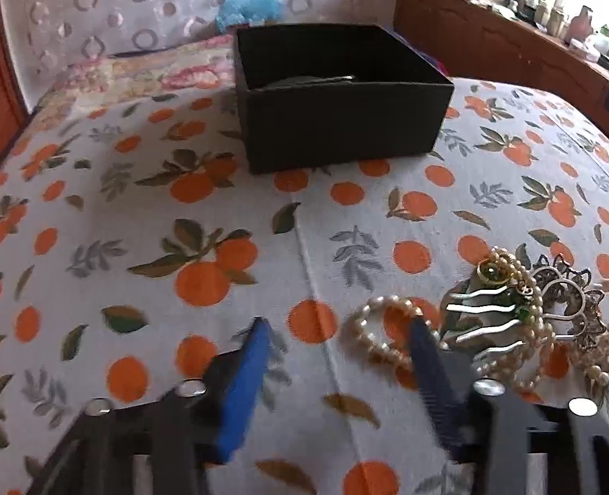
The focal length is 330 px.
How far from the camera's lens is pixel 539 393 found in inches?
4.60

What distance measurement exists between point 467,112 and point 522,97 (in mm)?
128

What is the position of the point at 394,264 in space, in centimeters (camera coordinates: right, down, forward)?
(4.5, 0.9, 16.1)

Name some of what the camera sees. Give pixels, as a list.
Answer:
- pearl bracelet [384,333]

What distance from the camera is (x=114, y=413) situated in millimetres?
67

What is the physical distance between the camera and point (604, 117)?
2.551 feet

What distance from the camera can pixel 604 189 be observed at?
0.214 metres

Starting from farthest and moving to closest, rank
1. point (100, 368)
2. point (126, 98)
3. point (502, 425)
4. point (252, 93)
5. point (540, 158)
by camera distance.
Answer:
point (126, 98), point (540, 158), point (252, 93), point (100, 368), point (502, 425)

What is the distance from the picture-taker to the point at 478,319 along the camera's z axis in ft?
0.465

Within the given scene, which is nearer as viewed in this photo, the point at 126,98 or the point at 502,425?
the point at 502,425

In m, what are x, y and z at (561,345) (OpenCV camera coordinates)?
(0.133, 0.053, 0.130)

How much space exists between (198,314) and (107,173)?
0.439ft

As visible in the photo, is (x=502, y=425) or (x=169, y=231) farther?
(x=169, y=231)

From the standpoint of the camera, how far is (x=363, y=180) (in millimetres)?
197

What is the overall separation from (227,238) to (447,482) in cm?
15.3

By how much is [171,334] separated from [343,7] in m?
2.172

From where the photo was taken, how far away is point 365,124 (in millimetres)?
182

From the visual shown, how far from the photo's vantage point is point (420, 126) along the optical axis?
0.193 meters
